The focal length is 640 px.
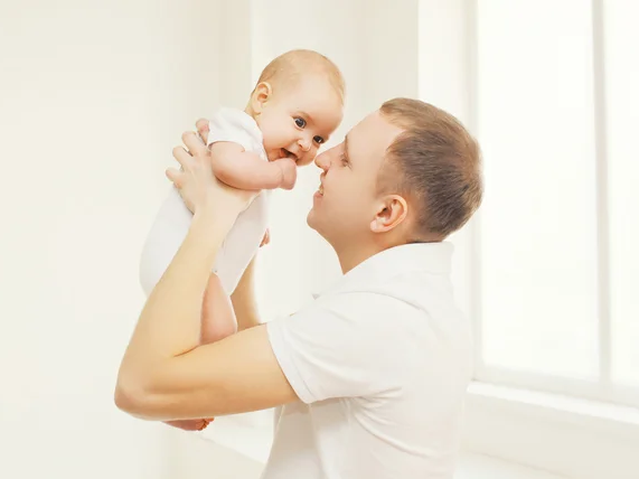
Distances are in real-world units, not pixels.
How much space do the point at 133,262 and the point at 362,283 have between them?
1556mm

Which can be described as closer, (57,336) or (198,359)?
(198,359)

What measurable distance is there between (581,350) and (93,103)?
183 centimetres

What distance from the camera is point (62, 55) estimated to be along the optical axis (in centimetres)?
224

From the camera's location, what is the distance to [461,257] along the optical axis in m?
2.18

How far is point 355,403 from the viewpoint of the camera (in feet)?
3.39

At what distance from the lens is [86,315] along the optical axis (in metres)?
2.27

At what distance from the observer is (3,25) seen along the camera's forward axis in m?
2.13

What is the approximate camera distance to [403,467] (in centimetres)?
103

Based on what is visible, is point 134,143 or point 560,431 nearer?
point 560,431

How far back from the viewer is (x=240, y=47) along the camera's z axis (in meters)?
2.42

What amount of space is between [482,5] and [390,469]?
5.72 ft

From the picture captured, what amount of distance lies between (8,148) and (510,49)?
171cm

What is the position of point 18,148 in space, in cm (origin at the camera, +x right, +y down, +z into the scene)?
(-101, -30, 215)

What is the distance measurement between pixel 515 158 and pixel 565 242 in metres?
0.34

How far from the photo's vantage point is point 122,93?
7.78ft

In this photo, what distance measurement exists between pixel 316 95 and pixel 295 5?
1.25 m

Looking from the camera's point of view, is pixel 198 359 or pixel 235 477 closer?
pixel 198 359

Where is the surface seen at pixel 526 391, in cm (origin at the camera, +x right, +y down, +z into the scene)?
(63, 46, 196)

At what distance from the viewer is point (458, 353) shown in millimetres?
1057

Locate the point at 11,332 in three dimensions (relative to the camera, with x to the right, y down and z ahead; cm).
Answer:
(-102, 31, 212)

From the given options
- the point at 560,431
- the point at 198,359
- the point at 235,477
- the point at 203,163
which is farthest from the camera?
the point at 235,477

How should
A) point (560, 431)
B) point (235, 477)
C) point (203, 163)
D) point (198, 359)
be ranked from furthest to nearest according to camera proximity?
point (235, 477) > point (560, 431) > point (203, 163) > point (198, 359)
